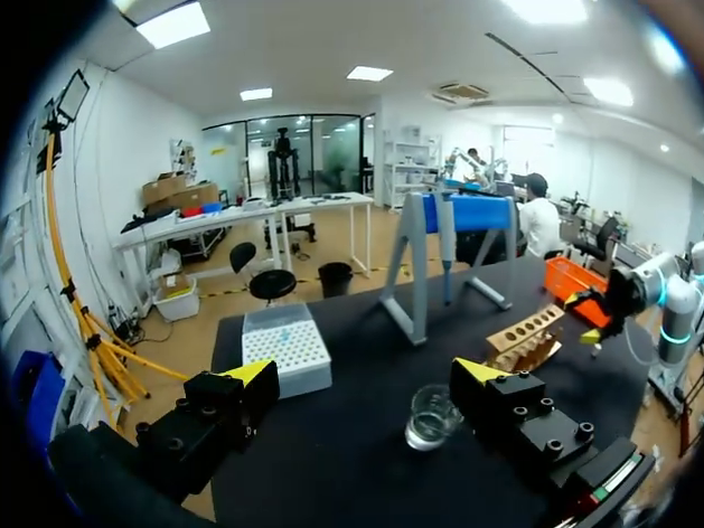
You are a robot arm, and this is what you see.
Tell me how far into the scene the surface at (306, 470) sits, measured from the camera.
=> I'd estimate 0.211 metres.
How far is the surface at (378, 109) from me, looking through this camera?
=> 4.218 metres from the camera.
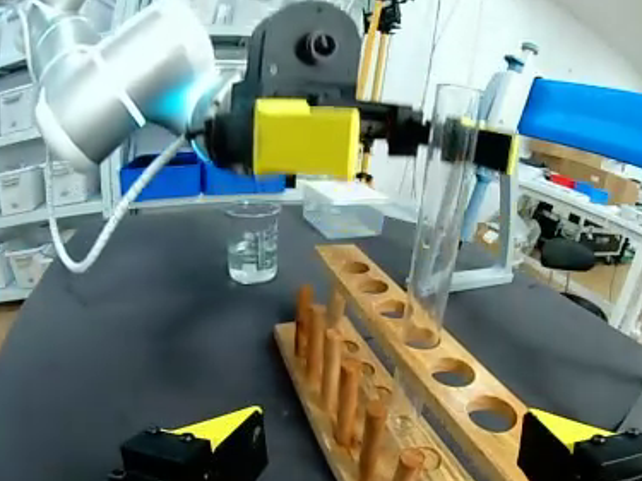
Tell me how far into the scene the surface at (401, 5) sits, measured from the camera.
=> I'd estimate 2.185 metres.
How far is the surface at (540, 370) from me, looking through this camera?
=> 0.271 metres from the camera.
